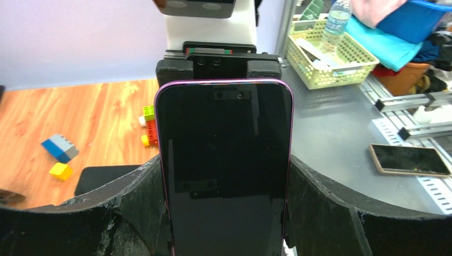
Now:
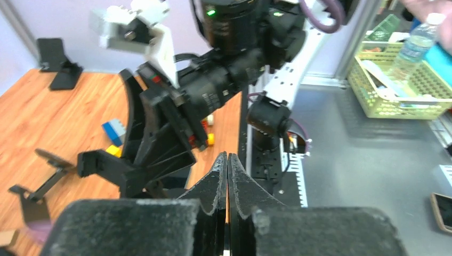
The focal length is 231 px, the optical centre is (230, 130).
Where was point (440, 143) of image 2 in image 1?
[370, 101]
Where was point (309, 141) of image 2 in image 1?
hidden
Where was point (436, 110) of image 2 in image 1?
[362, 73]
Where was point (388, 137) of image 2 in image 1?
[328, 104]
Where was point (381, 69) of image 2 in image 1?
[314, 45]
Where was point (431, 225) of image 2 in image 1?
[373, 171]
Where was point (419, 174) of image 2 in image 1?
[358, 131]
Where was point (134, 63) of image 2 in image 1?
[67, 73]
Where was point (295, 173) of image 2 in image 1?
hidden
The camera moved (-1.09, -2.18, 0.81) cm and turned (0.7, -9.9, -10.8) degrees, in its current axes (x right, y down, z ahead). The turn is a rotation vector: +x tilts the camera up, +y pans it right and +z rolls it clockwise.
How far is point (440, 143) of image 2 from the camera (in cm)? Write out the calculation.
In image 1: (370, 101)
Lens distortion: small
With the camera's turn undone = (370, 101) rotated by (-0.7, 9.9, 10.8) degrees = (435, 135)
Disparity in y = 135 - 143 = -8 px, too small to triangulate
Depth ≈ 59.6 cm
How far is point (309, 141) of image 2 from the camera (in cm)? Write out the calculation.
In image 1: hidden, so can't triangulate
Depth ≈ 57.5 cm
